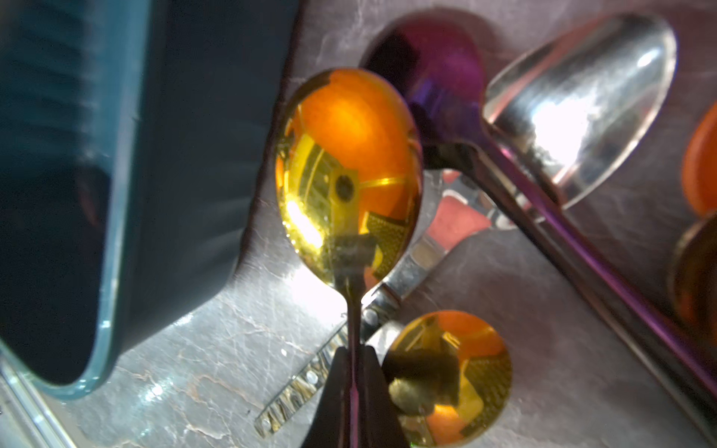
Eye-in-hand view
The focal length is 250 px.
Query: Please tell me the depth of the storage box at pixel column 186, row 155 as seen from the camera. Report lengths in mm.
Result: Approximately 81 mm
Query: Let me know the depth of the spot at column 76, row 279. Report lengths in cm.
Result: Approximately 14.1 cm
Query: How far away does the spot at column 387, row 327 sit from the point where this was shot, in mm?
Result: Approximately 114 mm
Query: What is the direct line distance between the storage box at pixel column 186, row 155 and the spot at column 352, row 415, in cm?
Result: Approximately 9.0 cm
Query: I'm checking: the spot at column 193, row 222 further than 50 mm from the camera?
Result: Yes
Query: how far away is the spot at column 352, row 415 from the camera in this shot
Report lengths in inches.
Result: Approximately 2.8 in
